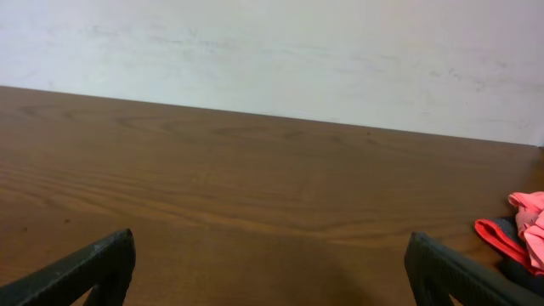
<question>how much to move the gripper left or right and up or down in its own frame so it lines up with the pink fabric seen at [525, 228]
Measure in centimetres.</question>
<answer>It's 26.7 cm right and 12.0 cm down.</answer>
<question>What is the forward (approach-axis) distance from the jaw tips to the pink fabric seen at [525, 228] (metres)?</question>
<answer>Approx. 0.157 m.</answer>
